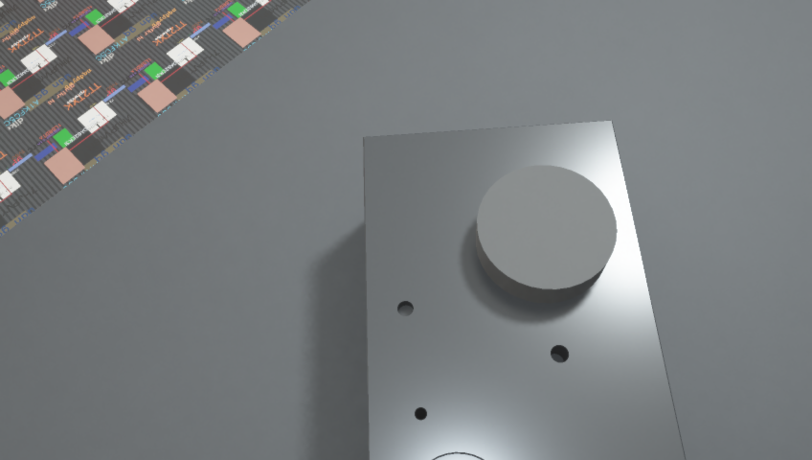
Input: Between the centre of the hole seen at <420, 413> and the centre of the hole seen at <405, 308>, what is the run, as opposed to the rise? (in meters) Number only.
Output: 0.038
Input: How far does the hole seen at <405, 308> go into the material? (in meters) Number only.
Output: 0.005
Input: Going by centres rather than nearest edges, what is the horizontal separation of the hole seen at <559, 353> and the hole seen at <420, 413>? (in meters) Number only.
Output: 0.052
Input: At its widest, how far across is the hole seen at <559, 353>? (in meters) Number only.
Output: 0.006
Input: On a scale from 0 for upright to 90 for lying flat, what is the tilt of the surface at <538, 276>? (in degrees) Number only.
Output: 90
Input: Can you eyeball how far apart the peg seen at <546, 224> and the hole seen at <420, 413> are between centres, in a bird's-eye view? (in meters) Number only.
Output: 0.078
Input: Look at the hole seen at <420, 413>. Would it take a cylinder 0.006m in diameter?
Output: no
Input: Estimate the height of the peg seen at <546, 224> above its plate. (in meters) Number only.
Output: 0.014
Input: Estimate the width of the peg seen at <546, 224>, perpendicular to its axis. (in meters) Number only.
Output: 0.049
